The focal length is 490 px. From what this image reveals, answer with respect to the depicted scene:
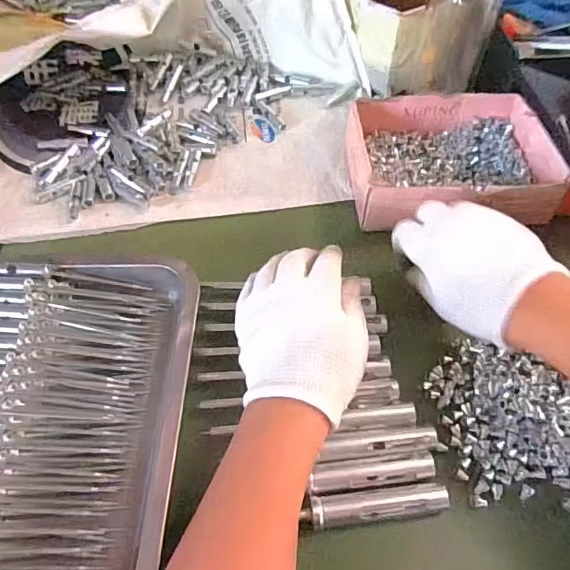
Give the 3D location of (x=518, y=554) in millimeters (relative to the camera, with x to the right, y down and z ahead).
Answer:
(146, 168, 308)

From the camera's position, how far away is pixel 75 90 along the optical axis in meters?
0.58

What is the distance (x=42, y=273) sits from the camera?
0.39m

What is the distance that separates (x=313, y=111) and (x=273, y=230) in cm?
18.1

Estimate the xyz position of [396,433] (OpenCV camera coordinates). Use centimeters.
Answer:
(7.7, 10.2, 33.8)

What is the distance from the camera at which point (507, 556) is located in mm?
307

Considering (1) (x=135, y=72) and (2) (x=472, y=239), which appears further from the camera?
(1) (x=135, y=72)

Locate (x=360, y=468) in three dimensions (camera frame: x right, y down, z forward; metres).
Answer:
(0.050, 0.122, 0.325)

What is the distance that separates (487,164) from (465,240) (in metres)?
0.21

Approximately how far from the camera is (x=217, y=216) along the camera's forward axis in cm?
47.0

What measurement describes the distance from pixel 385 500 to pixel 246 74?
0.49m

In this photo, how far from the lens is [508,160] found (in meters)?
0.48

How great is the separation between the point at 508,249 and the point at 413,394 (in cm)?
12.4

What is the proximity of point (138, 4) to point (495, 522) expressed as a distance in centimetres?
56.6

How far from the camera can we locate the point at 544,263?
0.30 m

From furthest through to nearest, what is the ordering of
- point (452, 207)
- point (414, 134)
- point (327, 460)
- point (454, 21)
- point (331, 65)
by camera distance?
point (331, 65), point (414, 134), point (454, 21), point (452, 207), point (327, 460)

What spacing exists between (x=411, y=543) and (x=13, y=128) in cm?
56.0

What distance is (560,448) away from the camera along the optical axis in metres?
0.34

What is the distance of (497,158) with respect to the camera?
487 millimetres

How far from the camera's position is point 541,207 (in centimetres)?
42.9

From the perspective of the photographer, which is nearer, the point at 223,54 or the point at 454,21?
the point at 454,21

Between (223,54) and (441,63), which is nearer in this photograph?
(441,63)

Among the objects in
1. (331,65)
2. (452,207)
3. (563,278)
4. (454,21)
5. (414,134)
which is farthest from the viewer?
(331,65)
